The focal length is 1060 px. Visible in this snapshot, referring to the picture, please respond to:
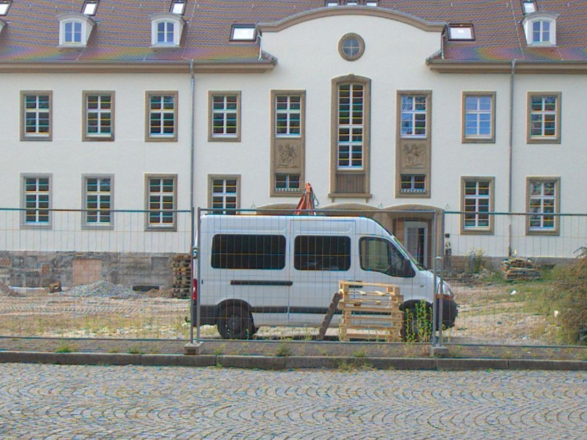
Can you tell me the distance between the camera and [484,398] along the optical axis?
36.1 ft

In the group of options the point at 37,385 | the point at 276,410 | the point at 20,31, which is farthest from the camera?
the point at 20,31

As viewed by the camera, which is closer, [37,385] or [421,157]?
[37,385]

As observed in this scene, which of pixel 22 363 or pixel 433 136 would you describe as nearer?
pixel 22 363

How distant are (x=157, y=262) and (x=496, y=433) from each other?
41712mm

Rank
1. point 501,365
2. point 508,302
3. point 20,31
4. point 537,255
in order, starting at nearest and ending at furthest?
1. point 501,365
2. point 508,302
3. point 537,255
4. point 20,31

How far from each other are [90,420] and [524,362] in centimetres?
735

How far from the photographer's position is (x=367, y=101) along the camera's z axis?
49.4 meters

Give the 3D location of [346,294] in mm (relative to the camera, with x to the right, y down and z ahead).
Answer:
(1049, 1388, 20744)

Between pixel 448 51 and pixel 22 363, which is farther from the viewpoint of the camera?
pixel 448 51

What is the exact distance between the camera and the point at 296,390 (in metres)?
11.3

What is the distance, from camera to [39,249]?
50.1 metres

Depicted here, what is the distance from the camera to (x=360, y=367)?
14819 mm

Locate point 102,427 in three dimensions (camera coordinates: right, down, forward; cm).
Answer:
(-161, 167, 893)

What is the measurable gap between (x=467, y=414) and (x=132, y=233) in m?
41.0

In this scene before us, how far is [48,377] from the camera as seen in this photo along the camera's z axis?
1243 centimetres

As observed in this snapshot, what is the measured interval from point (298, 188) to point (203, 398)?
38875mm

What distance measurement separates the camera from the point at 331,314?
17886 mm

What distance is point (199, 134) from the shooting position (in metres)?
49.8

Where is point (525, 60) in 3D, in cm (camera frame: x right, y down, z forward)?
(1048, -687, 4842)

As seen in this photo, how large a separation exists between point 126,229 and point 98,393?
128 ft

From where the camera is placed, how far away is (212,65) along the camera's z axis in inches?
1938

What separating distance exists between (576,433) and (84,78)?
144ft
